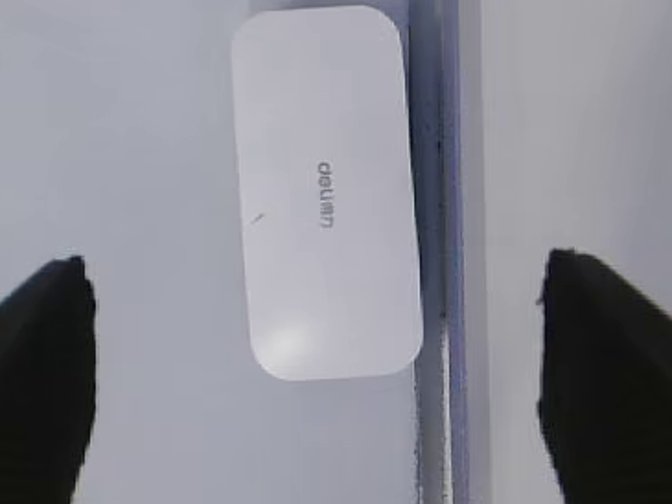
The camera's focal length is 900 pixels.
How far to the left or right of where the gripper is pointing is the eraser at (326,194), in centimetres? Leave out the unit. Use signs: + is right.
=> 0.7
How far to go forward till I'm level with the eraser at (326,194), in centimetres? Leave out the unit.
=> 17.8
